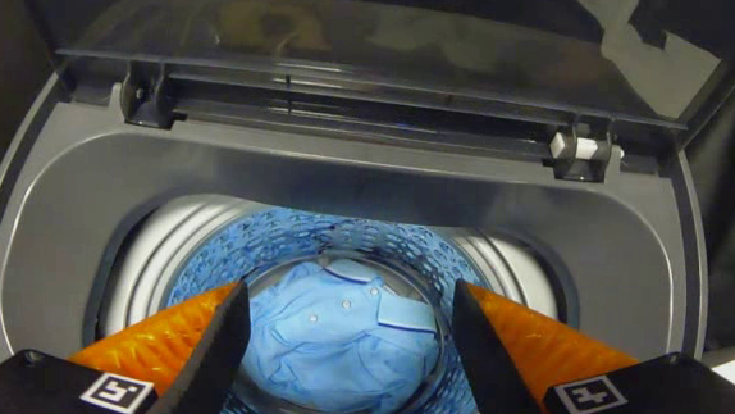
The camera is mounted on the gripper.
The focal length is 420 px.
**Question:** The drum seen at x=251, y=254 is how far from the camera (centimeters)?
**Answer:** 26 centimeters.

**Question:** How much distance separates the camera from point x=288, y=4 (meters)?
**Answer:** 0.16 meters.

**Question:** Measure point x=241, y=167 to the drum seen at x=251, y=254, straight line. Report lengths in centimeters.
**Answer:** 7 centimeters.

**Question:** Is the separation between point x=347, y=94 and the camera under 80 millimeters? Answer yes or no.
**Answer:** No.

